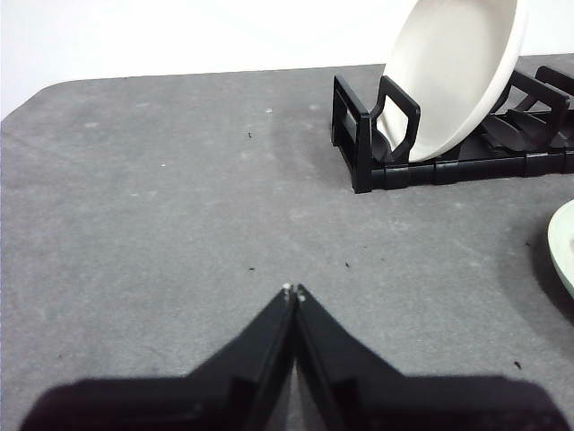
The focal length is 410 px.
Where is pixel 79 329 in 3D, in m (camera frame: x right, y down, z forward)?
(-0.136, 0.072, 0.261)

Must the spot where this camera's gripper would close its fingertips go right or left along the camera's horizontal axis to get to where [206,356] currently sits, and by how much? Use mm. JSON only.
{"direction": "left", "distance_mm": 51}

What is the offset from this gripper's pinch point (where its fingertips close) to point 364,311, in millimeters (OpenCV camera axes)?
(46, 35, 133)

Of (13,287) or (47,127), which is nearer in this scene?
(13,287)

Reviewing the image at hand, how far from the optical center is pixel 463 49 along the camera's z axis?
368 mm

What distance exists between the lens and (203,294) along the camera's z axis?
0.922 ft

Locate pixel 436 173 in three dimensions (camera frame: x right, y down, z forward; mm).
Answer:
(133, -39, 380)

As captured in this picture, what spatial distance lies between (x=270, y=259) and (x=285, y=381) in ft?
0.65

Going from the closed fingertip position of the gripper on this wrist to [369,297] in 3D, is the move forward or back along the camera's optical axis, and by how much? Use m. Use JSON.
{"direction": "forward", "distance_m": 0.142}

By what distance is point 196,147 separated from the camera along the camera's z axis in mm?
463

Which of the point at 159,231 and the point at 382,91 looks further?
the point at 382,91

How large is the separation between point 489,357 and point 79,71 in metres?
0.70

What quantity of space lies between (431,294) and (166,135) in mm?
361

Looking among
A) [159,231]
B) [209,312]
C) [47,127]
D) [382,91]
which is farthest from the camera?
[47,127]

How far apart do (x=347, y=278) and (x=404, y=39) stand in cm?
28.4

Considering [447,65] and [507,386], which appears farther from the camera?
[447,65]

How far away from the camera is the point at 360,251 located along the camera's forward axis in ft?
1.03

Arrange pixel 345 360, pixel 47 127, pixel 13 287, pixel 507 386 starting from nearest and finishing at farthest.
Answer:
1. pixel 507 386
2. pixel 345 360
3. pixel 13 287
4. pixel 47 127

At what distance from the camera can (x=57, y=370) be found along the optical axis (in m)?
0.24

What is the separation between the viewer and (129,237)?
334 millimetres

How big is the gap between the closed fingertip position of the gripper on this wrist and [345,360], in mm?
50

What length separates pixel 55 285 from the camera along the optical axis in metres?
0.29

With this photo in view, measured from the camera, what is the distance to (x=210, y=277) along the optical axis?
29.5 cm

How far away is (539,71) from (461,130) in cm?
20.9

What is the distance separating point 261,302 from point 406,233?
134 mm

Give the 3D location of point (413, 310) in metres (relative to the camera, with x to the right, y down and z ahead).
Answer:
(0.078, 0.061, 0.266)

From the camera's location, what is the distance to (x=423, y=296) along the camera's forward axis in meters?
0.27
